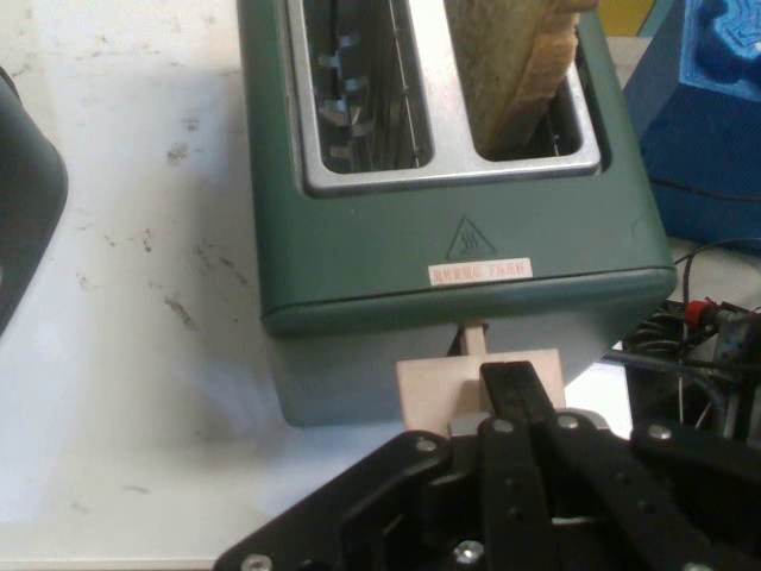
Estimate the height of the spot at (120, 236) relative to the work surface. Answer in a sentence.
Its height is 0.0cm.

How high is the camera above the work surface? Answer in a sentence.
It's 35.0cm up.

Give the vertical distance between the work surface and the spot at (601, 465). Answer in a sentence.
Its height is 23.0cm.

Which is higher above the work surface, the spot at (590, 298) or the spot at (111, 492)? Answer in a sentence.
The spot at (590, 298) is higher.

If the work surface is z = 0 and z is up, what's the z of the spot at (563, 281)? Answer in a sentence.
Its height is 15.9cm.

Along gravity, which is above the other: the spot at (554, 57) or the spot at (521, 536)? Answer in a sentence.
The spot at (521, 536) is higher.

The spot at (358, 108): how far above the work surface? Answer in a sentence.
It's 6.3cm up.

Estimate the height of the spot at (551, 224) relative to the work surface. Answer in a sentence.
Its height is 16.1cm.

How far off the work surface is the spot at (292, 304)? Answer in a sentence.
It's 15.9cm up.

